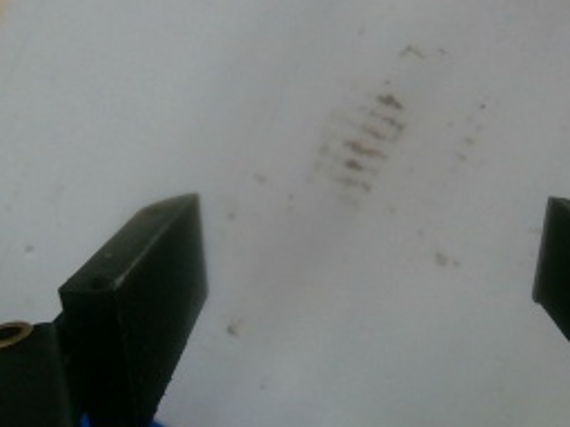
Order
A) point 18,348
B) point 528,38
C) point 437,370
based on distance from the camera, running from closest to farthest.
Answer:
point 18,348 → point 528,38 → point 437,370

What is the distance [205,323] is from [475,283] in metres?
0.18

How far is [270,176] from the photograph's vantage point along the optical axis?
312 mm

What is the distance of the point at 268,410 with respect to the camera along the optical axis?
1.059 ft

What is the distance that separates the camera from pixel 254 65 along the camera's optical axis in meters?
0.31

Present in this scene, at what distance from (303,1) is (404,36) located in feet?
0.22

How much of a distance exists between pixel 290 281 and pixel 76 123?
0.590ft

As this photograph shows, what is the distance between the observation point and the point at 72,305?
0.07m

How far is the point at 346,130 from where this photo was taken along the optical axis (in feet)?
0.98

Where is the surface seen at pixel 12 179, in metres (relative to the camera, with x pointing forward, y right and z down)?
(0.348, -0.189, -0.024)

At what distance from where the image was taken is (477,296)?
0.29 m

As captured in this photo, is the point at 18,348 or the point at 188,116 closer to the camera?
the point at 18,348

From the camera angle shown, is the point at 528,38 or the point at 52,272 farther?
the point at 52,272

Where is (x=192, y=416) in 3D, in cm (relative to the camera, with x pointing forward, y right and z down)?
(33.4, -6.2, 13.8)

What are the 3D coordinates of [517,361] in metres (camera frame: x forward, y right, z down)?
(0.289, 0.145, 0.092)

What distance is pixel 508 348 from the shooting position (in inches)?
11.39

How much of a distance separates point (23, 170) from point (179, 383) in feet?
0.60

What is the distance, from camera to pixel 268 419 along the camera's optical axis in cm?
32.3

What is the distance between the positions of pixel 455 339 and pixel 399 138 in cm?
13.0

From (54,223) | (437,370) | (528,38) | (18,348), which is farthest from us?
(54,223)

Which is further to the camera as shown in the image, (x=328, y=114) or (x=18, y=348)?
(x=328, y=114)

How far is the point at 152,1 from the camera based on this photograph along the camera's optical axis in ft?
1.05

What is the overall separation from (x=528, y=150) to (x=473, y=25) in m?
0.08
